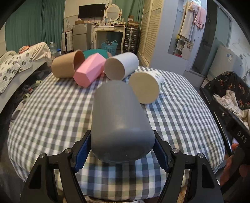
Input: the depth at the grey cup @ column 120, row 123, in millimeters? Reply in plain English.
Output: The distance from the camera to the grey cup @ column 120, row 123 is 82 millimeters.
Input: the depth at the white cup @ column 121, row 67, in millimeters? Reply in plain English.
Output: The distance from the camera to the white cup @ column 121, row 67 is 224 millimeters.
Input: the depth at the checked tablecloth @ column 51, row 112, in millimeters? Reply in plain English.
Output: The distance from the camera to the checked tablecloth @ column 51, row 112 is 167 millimeters.
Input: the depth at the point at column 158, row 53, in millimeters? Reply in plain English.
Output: The distance from the camera to the point at column 158, row 53 is 1086 millimeters.
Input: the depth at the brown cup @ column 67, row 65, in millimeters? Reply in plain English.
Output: The distance from the camera to the brown cup @ column 67, row 65 is 209 millimeters.
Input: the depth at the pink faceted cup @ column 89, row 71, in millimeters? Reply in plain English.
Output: The distance from the camera to the pink faceted cup @ column 89, row 71 is 211 millimeters.
